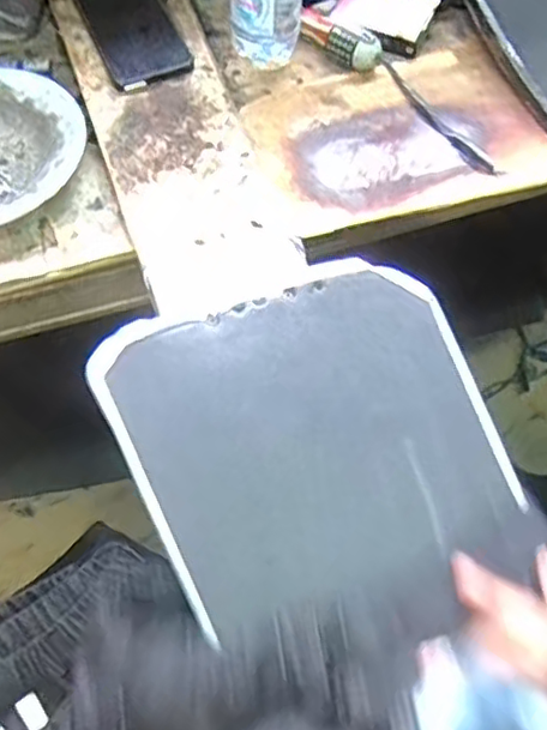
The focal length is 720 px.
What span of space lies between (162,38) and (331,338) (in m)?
0.35

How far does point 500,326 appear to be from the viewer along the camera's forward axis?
4.752ft

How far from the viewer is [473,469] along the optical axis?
0.48 meters

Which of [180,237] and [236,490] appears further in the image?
[180,237]

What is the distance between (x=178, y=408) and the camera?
19.64 inches

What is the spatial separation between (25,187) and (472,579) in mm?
466

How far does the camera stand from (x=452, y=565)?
1.430 feet

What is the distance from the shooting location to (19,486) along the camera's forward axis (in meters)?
1.30

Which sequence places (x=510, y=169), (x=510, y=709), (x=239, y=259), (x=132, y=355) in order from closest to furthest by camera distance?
(x=510, y=709) < (x=132, y=355) < (x=239, y=259) < (x=510, y=169)

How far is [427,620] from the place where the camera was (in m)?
0.42

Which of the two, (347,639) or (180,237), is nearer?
(347,639)

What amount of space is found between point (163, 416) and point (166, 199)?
0.674 feet

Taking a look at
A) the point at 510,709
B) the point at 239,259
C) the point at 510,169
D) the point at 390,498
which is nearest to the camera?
the point at 510,709

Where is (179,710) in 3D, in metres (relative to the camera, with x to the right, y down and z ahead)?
(-0.050, 0.184, 0.377)

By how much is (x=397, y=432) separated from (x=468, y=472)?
5.3 centimetres

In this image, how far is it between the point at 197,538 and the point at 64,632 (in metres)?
0.24

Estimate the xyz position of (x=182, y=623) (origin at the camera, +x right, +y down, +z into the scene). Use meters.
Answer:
(-0.050, 0.143, 0.390)

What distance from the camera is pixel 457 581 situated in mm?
427

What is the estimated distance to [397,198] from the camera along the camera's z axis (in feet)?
2.07

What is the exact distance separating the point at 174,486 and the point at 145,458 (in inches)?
1.13

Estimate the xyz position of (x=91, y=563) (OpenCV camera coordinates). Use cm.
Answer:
(-16.1, 17.8, 63.1)

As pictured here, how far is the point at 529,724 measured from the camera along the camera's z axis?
0.34 m
